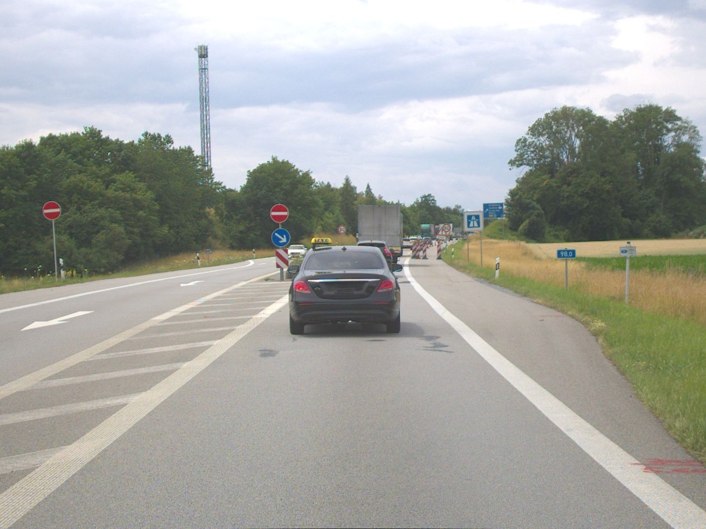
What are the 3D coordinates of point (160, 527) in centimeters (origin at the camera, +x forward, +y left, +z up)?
(793, 101, -137)

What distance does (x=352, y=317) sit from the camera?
23321mm

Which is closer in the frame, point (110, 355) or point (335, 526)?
point (335, 526)

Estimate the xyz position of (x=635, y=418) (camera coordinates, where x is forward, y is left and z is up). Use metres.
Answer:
(13.00, -2.43, -1.31)

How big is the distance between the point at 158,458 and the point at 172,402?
12.5 feet

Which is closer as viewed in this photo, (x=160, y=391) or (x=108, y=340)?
(x=160, y=391)

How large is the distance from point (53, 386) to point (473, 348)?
7.38 meters

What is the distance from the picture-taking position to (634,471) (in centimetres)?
1003

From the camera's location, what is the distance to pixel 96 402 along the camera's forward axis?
14.2 metres

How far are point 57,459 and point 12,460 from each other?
1.05ft

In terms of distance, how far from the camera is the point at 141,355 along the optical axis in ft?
65.5

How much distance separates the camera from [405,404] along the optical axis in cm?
1406

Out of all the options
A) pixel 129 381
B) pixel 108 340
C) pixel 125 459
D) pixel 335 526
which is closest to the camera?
pixel 335 526

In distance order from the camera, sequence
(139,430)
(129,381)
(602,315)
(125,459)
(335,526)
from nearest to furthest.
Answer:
(335,526)
(125,459)
(139,430)
(129,381)
(602,315)

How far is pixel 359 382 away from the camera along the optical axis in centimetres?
1631

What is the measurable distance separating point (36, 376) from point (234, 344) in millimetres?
5156

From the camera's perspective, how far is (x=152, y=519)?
27.1 feet

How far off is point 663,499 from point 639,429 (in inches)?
131

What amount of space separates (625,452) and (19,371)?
352 inches

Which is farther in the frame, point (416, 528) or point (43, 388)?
point (43, 388)

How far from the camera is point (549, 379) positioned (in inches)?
648

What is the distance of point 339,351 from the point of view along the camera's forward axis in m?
20.6

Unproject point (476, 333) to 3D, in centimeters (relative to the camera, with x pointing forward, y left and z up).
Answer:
(2435, -199, -111)
